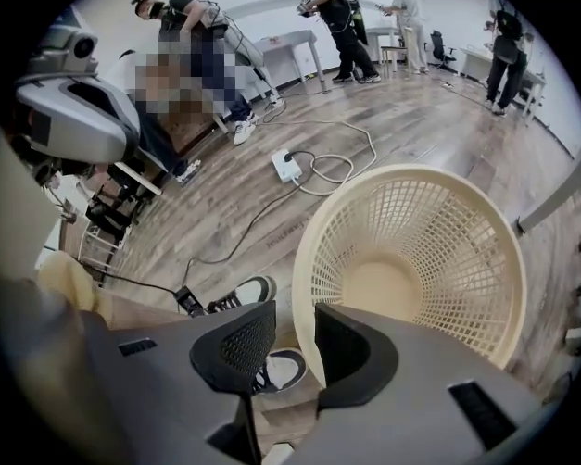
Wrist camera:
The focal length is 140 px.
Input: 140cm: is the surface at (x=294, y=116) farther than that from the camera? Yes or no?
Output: No
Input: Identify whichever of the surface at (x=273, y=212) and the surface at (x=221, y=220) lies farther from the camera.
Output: The surface at (x=221, y=220)
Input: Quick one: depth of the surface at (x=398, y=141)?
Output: 46.9cm
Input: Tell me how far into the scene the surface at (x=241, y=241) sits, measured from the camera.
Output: 54.2cm
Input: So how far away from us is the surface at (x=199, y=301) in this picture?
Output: 50.0cm
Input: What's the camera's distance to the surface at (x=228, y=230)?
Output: 59.9cm
